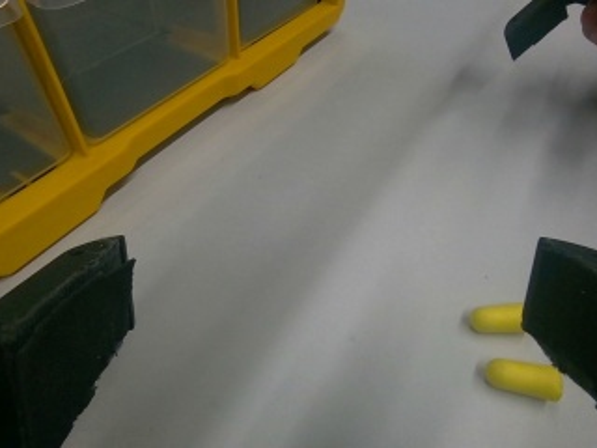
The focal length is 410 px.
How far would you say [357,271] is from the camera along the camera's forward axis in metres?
0.188

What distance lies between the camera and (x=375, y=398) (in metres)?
0.151

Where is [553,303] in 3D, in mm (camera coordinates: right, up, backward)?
(52, -16, -83)

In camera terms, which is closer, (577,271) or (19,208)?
(577,271)

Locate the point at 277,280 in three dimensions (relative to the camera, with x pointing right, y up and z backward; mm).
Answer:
(-10, -26, -183)

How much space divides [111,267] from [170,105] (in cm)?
17.0

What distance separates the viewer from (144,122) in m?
0.214

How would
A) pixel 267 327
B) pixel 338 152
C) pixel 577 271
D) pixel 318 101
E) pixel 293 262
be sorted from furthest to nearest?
pixel 318 101 → pixel 338 152 → pixel 293 262 → pixel 267 327 → pixel 577 271

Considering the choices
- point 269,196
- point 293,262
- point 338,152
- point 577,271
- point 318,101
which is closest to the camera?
point 577,271

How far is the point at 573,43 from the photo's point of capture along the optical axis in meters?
0.359

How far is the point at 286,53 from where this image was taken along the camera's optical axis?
0.296 meters

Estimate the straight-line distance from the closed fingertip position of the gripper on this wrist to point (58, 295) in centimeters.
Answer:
6.8

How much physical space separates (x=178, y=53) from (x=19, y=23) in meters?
0.087

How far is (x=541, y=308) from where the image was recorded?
0.281 feet

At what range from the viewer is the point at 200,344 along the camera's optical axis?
0.161 m

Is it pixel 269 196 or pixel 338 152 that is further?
pixel 338 152

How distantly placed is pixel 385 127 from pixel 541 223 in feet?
0.352

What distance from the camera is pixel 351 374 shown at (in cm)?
15.6

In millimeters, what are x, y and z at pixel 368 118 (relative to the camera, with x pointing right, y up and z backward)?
(47, 71, -271)

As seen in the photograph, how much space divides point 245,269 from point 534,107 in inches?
9.52

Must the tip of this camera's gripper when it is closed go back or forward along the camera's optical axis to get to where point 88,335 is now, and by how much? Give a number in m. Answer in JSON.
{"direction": "back", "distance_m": 0.042}

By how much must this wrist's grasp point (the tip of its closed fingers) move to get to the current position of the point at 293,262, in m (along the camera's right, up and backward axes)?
(-0.010, -0.012, -0.077)

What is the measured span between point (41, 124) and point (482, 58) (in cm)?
32.4

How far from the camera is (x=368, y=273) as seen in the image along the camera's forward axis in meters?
0.188

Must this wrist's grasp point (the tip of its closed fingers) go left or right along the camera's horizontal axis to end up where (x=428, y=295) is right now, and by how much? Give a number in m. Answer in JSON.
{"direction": "right", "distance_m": 0.050}

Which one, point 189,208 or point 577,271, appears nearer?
point 577,271

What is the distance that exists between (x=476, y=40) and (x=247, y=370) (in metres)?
0.347
